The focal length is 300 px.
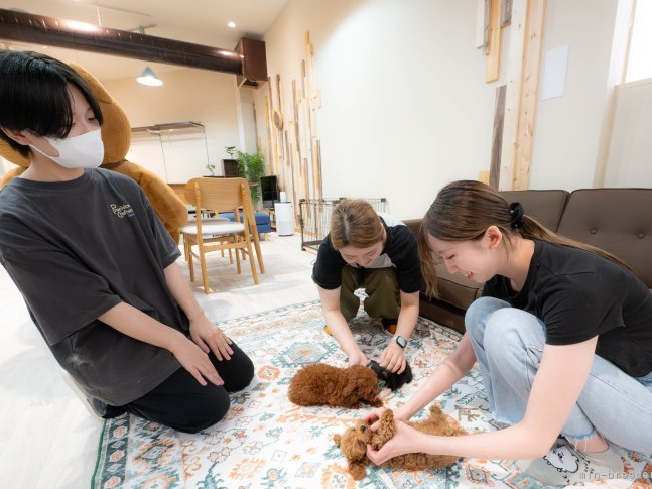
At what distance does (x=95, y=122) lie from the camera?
959 mm

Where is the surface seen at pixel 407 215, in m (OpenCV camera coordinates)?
(0.79, -0.28, 2.89)

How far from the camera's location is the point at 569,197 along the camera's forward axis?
1.47m

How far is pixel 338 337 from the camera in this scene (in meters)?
1.28

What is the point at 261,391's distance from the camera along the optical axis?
4.06 feet

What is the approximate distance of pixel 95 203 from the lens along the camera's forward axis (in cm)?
100

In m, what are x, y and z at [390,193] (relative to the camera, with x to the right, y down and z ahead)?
(0.66, -0.52, 3.06)

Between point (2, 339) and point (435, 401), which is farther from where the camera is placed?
point (2, 339)

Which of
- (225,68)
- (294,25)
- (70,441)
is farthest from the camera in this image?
(225,68)

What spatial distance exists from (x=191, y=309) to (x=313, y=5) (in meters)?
4.29

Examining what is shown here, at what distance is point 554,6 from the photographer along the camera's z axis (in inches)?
62.3

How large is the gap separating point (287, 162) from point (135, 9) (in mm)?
3095

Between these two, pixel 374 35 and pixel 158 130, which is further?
pixel 158 130

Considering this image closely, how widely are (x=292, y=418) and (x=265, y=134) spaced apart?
6.14 meters

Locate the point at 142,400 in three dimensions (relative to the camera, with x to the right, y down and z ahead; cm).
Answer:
(-61, 52, 102)

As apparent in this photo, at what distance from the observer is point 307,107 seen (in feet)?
14.3

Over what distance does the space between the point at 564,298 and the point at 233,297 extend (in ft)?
7.01

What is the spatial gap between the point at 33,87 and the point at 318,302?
1.71 meters

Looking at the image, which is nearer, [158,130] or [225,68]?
[225,68]

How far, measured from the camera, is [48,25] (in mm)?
4125

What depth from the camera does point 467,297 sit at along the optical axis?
1.36m

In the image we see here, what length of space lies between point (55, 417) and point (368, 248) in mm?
1340

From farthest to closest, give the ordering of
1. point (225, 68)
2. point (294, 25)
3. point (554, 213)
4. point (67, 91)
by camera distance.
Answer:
point (225, 68) → point (294, 25) → point (554, 213) → point (67, 91)
